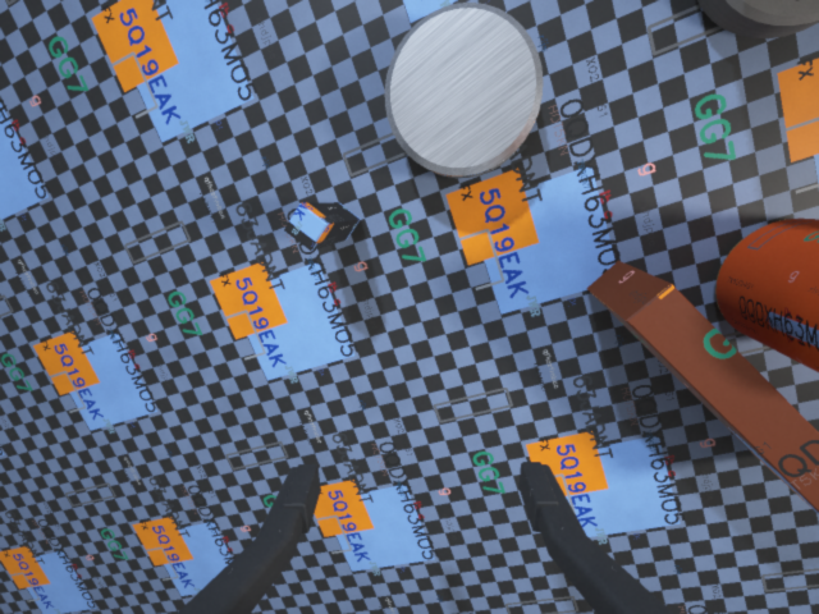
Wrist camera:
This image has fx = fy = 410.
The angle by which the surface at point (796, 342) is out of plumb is 1 deg.
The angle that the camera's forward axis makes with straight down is 18 deg.
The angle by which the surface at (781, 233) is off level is 90 deg.
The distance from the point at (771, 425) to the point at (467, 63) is 23 cm.
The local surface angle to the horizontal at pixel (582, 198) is 0 deg.
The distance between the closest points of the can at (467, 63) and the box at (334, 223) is 5 cm.
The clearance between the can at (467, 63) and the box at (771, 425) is 9 cm.
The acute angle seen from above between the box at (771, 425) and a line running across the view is 43 deg.
